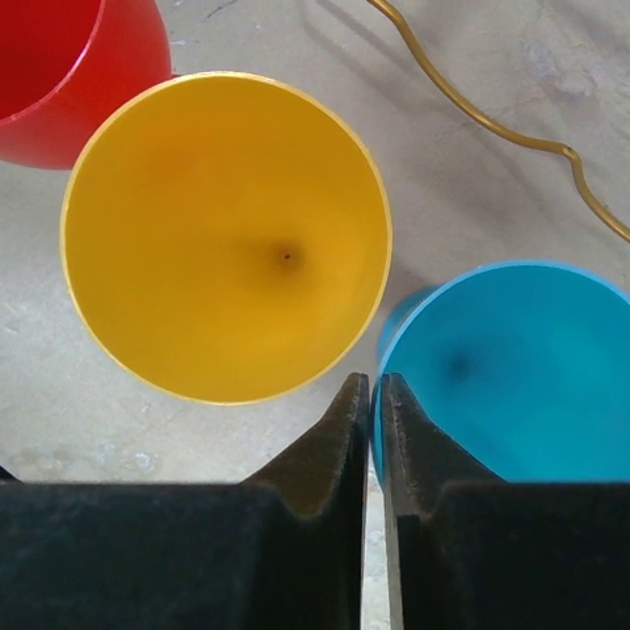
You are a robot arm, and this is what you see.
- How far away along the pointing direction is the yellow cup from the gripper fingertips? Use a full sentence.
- The yellow cup lies ahead of the gripper tips, along the gripper axis, by 82 millimeters.
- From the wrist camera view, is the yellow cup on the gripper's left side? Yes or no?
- Yes
